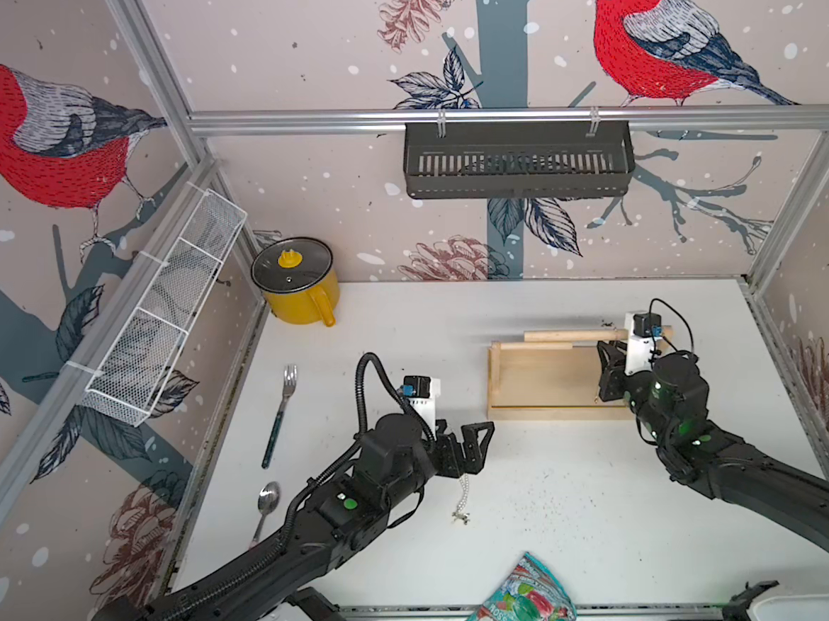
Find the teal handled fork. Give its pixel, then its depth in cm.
(290, 375), 105.5 cm
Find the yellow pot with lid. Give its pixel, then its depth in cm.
(298, 279), 108.1 cm
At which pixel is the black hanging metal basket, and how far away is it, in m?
(473, 159), 1.077 m
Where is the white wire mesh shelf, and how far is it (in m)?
(131, 377), 0.801 m
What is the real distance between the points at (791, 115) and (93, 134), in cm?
116.2
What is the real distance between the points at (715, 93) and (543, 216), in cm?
40.1
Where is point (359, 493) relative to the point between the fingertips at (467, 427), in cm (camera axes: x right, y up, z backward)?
-12.8, -4.7, 17.7
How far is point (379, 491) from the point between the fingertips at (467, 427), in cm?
22.6
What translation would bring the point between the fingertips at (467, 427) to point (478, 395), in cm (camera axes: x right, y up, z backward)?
1.5, 2.0, -22.6
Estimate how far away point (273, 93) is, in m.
0.926
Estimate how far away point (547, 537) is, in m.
0.859
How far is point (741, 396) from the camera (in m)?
1.035
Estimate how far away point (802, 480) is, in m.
0.536
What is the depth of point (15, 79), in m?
0.635
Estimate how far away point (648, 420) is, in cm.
70.7
